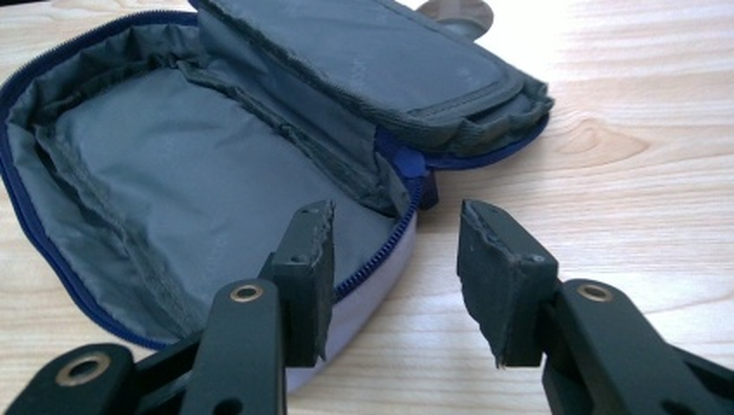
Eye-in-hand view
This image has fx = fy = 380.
Checking: how far is the spot at pixel (688, 184) from my camera right now? (Unit: centimetres)
Around 15.6 centimeters.

How far is the spot at pixel (662, 99) from me, looking through this camera? (Unit: centimetres)
Around 17.8 centimeters.

Where along the depth axis is the spot at pixel (644, 44), counting from the camera? (Unit: centimetres)
Around 19.5 centimeters.

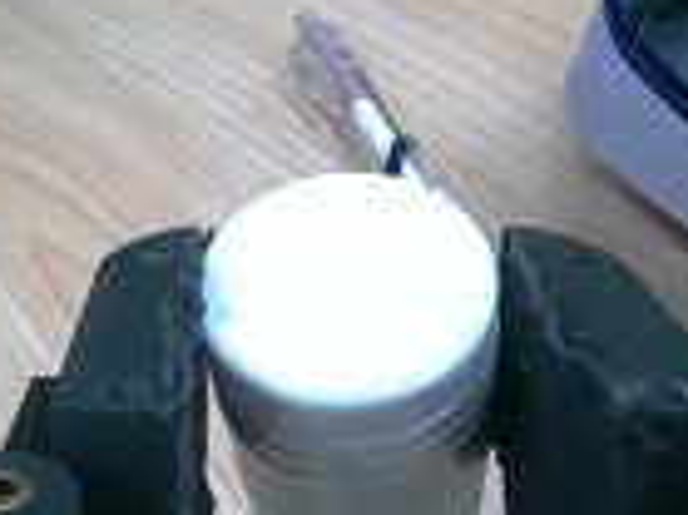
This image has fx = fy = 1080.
Checking: how far is the spot at pixel (418, 136) from my camera right now? (Unit: centimetres)
Around 24.1 centimeters.

How far is the spot at pixel (665, 458) from me, looking through this camera? (Unit: centimetres)
Around 7.3 centimeters.

Where along the depth axis is the spot at pixel (596, 284), counting from the camera? (Unit: centimetres)
Around 9.2 centimeters.

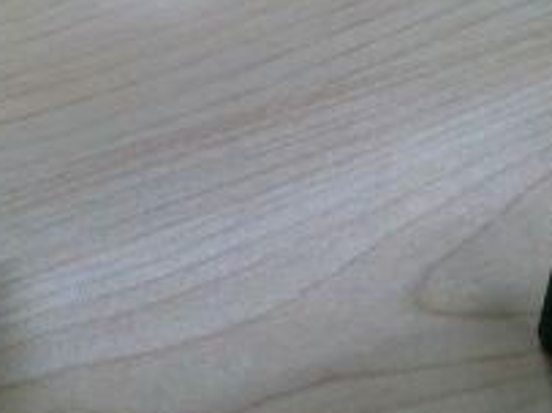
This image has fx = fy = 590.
Checking: how far is the spot at pixel (539, 196) from my camera right now? (Unit: centimetres)
Around 11.3 centimeters.

How far is the spot at pixel (17, 104) from me, looking through this camera? (Unit: centimetres)
Around 10.9 centimeters.

Where along the depth axis is the spot at pixel (373, 91), counting from the camera? (Unit: centimetres)
Around 11.9 centimeters.

